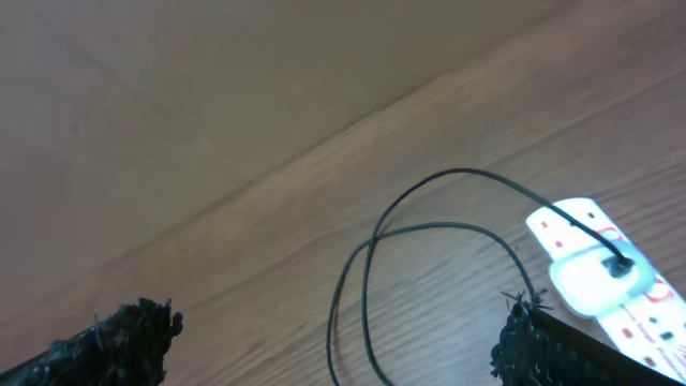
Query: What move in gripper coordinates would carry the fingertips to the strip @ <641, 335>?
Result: 24.3 centimeters to the right, 15.1 centimeters down, 13.6 centimeters forward
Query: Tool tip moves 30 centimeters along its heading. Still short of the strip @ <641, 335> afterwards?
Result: no
